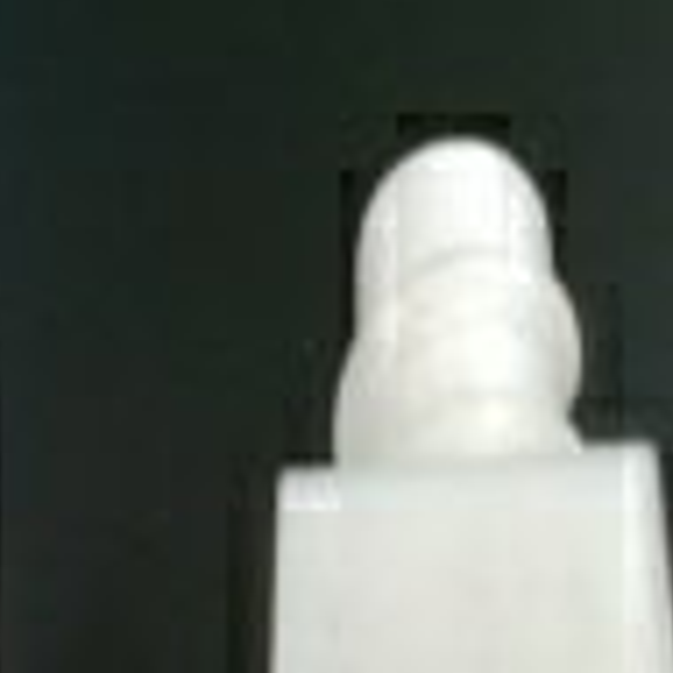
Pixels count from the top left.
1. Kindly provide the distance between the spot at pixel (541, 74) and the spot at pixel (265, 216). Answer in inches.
2.5 inches
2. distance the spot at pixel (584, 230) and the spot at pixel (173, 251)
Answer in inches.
3.4 inches
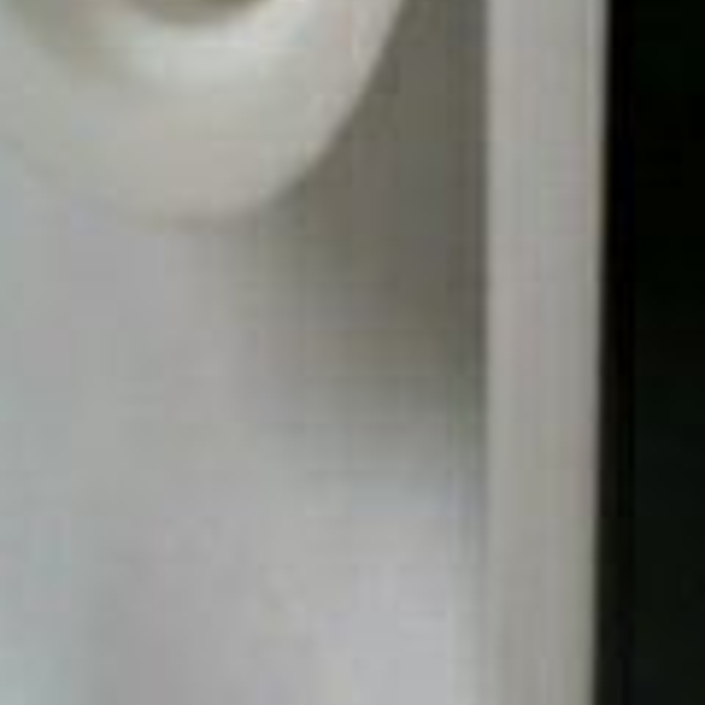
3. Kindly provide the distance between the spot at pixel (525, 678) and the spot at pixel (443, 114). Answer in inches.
1.3 inches
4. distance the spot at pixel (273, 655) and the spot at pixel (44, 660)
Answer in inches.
0.9 inches
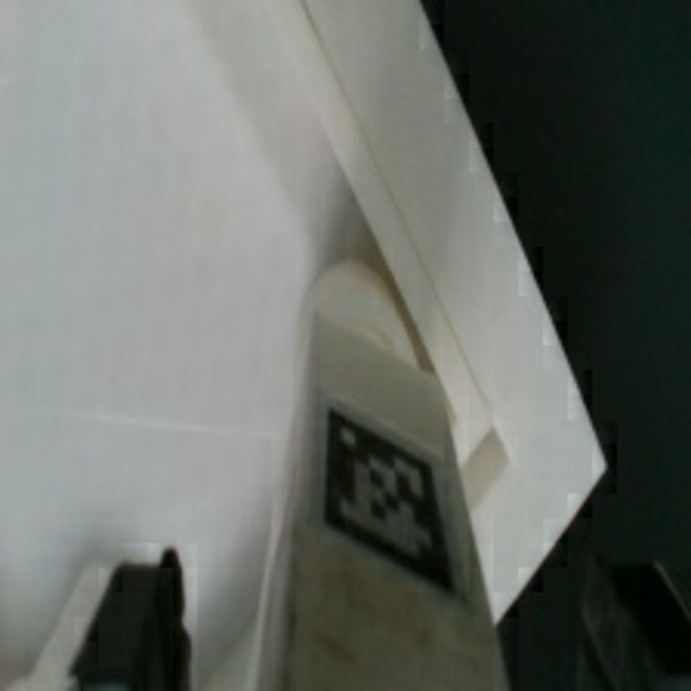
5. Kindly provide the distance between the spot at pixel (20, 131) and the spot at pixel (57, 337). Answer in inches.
1.3 inches
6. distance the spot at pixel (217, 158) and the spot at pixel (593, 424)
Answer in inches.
4.9 inches
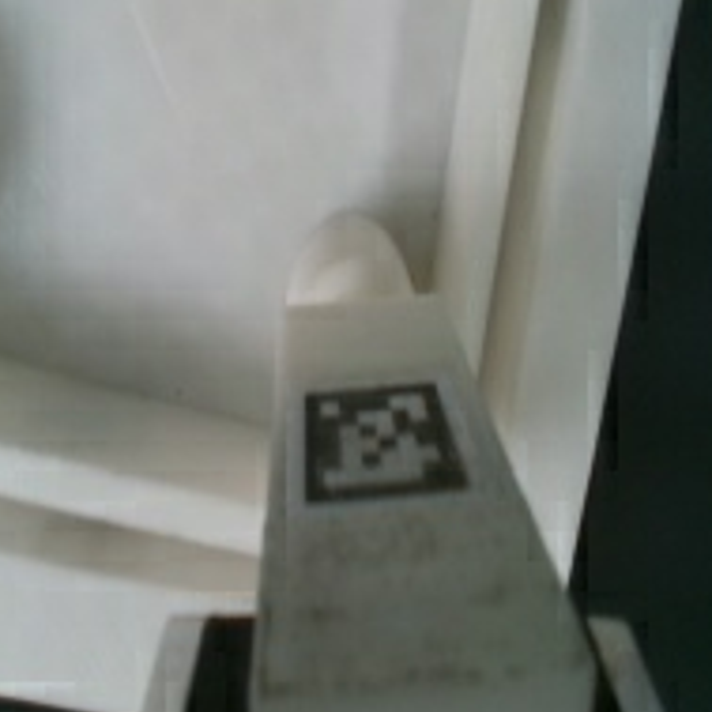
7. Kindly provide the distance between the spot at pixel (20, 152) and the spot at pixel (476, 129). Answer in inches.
4.1 inches
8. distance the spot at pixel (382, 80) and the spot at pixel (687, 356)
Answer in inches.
3.7 inches
